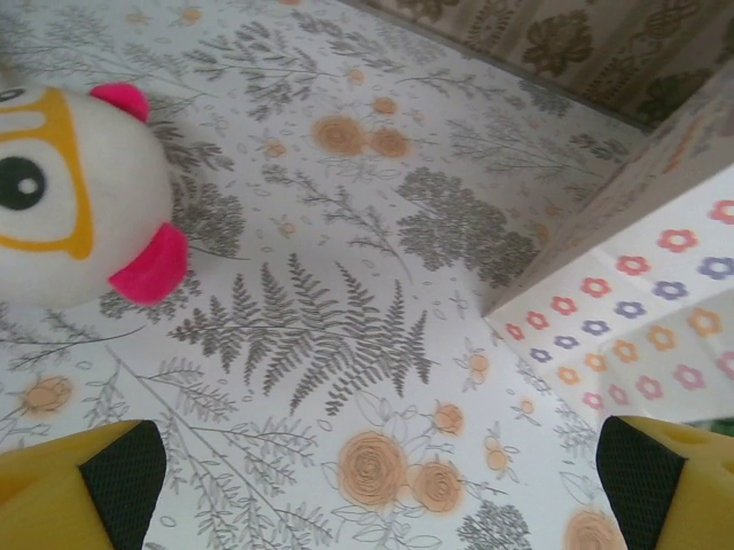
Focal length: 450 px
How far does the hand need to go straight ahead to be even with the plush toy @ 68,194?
That'd be 11.5 centimeters.
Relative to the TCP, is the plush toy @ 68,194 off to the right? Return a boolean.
False
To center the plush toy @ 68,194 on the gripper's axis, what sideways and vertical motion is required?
Go 13.1 centimeters to the left and 2.1 centimeters up.
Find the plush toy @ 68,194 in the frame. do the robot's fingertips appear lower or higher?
The robot's fingertips are lower in the frame.
